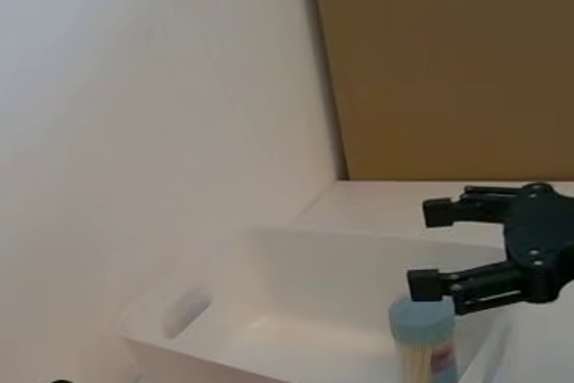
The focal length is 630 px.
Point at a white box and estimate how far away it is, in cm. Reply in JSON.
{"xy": [263, 343], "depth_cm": 65.0}
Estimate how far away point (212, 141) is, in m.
0.746
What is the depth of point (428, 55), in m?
0.815
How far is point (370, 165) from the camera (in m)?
0.934
